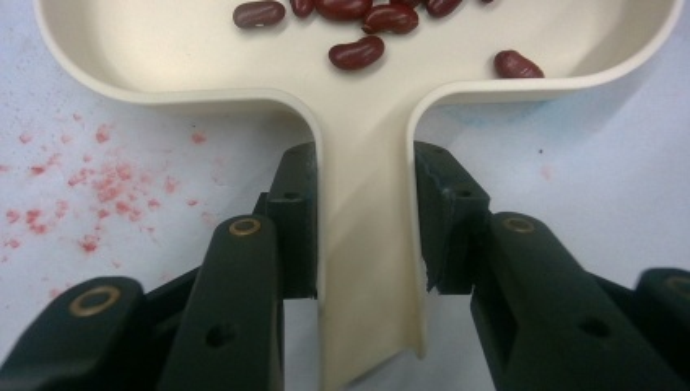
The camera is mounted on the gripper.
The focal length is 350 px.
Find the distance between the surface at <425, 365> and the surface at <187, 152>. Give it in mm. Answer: 103 millimeters
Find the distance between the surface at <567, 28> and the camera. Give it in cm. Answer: 11 centimeters
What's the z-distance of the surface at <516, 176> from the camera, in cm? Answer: 11 centimeters
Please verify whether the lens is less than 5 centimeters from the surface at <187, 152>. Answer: No
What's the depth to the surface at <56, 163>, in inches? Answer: 5 inches
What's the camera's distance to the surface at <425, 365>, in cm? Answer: 11 centimeters
